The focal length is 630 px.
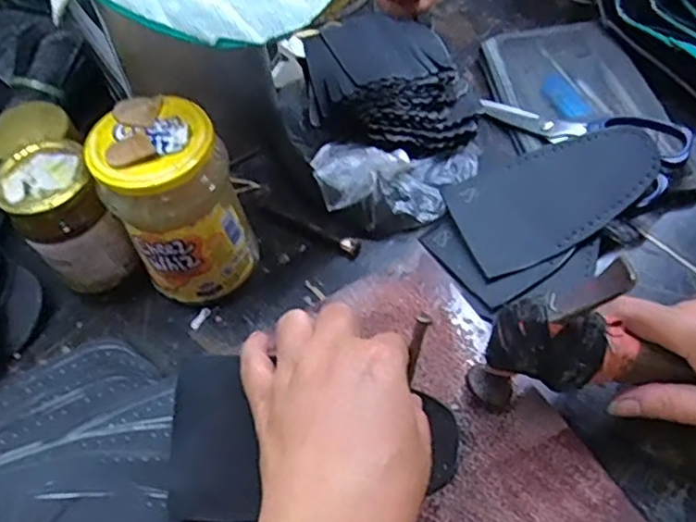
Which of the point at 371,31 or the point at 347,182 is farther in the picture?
the point at 371,31

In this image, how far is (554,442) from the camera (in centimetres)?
36.1

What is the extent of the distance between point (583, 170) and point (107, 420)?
36.0 cm

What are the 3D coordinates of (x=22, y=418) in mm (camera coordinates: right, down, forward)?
(-197, 96, 399)

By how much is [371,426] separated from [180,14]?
0.223 m

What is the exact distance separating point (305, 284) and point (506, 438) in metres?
0.181

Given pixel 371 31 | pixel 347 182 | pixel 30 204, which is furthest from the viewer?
pixel 371 31

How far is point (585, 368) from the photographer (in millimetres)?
332

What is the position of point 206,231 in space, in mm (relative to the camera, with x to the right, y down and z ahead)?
(-89, -18, 408)

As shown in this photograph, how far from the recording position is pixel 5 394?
16.53 inches

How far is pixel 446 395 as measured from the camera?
38.6 cm

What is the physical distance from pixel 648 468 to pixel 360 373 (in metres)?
0.207

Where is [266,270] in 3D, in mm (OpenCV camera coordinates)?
(-61, 7, 477)

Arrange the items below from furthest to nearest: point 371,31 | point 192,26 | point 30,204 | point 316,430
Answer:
point 371,31
point 30,204
point 192,26
point 316,430

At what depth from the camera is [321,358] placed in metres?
0.292

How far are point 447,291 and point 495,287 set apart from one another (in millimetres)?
39

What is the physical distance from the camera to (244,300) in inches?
18.31

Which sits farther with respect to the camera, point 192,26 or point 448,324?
point 448,324

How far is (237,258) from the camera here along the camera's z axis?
0.442m

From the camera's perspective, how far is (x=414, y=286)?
431 millimetres

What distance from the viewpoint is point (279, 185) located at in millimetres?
508

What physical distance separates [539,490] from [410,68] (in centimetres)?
30.4

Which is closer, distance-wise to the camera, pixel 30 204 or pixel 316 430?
pixel 316 430
